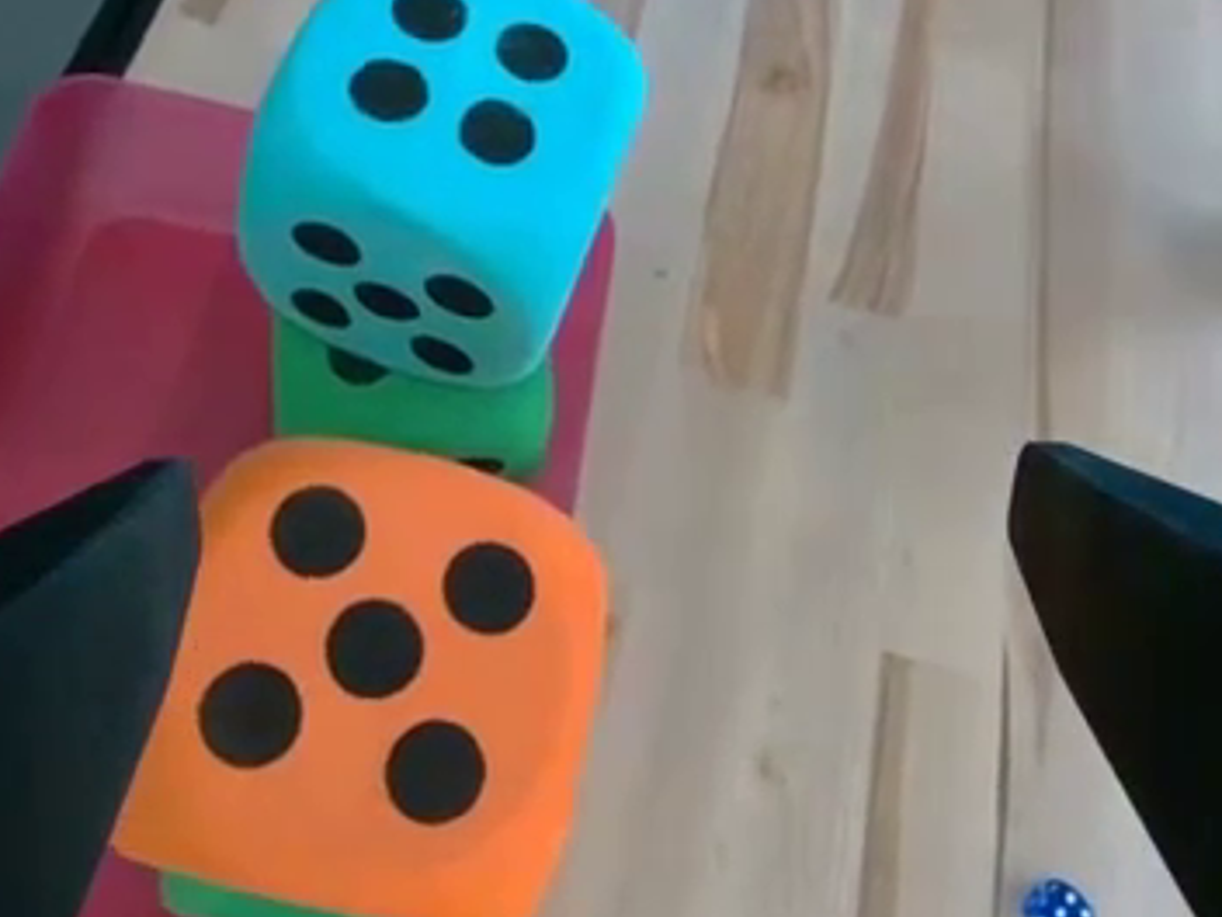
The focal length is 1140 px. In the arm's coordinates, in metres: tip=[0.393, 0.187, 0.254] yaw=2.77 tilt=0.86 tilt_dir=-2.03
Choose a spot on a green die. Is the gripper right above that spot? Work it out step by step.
Green die: at (480, 428)
Where the gripper would land: (528, 706)
Error right in the image ≈ -0.005 m
Error up in the image ≈ 0.088 m
Image right, in the arm's axes = (cos(yaw), sin(yaw)) = (cos(2.77), sin(2.77)) = (-0.932, 0.363)
Image up, in the arm's axes = (-sin(yaw), cos(yaw)) = (-0.363, -0.932)
Move = error right · image right + error up · image up = -0.005 · (-0.932, 0.363) + 0.088 · (-0.363, -0.932) = (-0.027, -0.084) m
Target = tip + move = (0.393, 0.187) + (-0.027, -0.084) = (0.366, 0.103) m
Distance to move = √((-0.027)² + (-0.084)²) = 0.088 m
Lined up (within 0.02 m)? 0.088 ≥ 0.02, so no
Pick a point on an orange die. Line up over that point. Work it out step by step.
Orange die: at (366, 748)
Where the gripper would land: (528, 706)
Error right in the image ≈ -0.027 m
Error up in the image ≈ -0.007 m
Image right, in the arm's axes = (cos(yaw), sin(yaw)) = (cos(2.77), sin(2.77)) = (-0.932, 0.363)
Image up, in the arm's axes = (-sin(yaw), cos(yaw)) = (-0.363, -0.932)
Move = error right · image right + error up · image up = -0.027 · (-0.932, 0.363) + (-0.007) · (-0.363, -0.932) = (0.028, -0.003) m
Target = tip + move = (0.393, 0.187) + (0.028, -0.003) = (0.421, 0.184) m
Distance to move = √(0.028² + (-0.003)²) = 0.028 m
Lined up already (within 0.02 m)? 0.028 ≥ 0.02, so no
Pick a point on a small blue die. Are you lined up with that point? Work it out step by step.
Small blue die: at (456, 88)
Where the gripper would land: (528, 706)
Error right in the image ≈ -0.017 m
Error up in the image ≈ 0.132 m
Image right, in the arm's axes = (cos(yaw), sin(yaw)) = (cos(2.77), sin(2.77)) = (-0.932, 0.363)
Image up, in the arm's axes = (-sin(yaw), cos(yaw)) = (-0.363, -0.932)
Move = error right · image right + error up · image up = -0.017 · (-0.932, 0.363) + 0.132 · (-0.363, -0.932) = (-0.032, -0.129) m
Target = tip + move = (0.393, 0.187) + (-0.032, -0.129) = (0.361, 0.058) m
Distance to move = √((-0.032)² + (-0.129)²) = 0.133 m
Lined up (within 0.02 m)? 0.133 ≥ 0.02, so no
